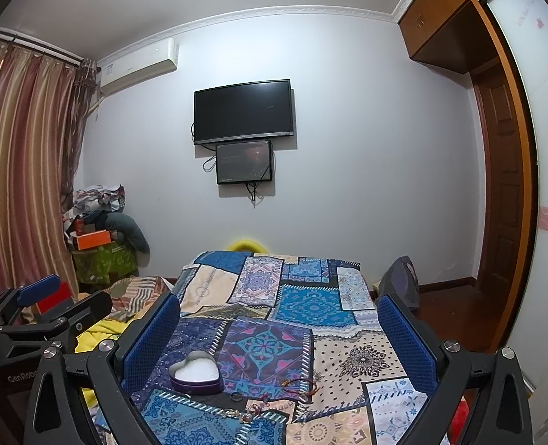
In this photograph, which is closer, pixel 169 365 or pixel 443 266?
pixel 169 365

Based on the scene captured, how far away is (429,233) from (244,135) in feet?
5.277

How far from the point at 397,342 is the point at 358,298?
0.771 metres

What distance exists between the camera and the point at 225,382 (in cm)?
35.4

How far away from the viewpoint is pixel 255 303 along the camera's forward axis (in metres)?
0.771

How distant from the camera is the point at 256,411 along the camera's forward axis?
28.9 centimetres

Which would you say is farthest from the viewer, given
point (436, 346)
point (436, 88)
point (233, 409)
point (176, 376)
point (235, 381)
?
point (436, 88)

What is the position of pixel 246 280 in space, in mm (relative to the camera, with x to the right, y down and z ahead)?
(-108, 229, 906)

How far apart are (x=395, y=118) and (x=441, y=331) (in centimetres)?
156.5

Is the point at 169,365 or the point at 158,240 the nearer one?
the point at 169,365

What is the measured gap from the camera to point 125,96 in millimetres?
1625

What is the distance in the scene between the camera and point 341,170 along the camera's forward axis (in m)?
1.586

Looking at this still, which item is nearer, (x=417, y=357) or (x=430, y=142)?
(x=417, y=357)

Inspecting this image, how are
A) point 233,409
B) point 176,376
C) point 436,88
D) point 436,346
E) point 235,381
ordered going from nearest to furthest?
point 436,346 → point 233,409 → point 176,376 → point 235,381 → point 436,88

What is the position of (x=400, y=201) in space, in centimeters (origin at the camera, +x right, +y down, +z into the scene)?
(95.5, -16.4, 158.0)

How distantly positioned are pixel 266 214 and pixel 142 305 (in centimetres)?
103.1

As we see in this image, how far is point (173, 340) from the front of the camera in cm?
44.3

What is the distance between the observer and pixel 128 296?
3.460 ft

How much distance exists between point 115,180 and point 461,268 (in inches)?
127.49

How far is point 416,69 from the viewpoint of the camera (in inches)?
54.91

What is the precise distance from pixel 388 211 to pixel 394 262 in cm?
39.4

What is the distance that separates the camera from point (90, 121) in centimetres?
168.0

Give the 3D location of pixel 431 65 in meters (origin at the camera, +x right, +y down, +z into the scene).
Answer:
(1.382, -1.413, 1.368)
